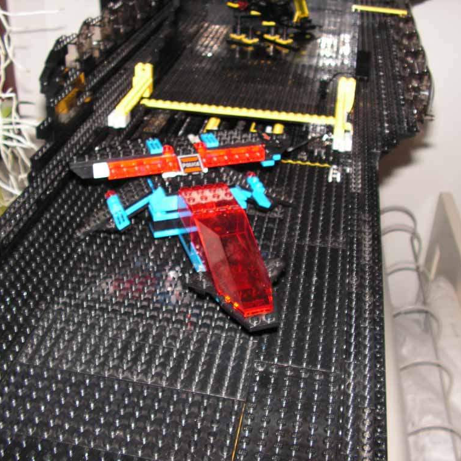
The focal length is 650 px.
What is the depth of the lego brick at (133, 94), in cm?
64.0
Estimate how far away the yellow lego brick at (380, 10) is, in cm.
96.6
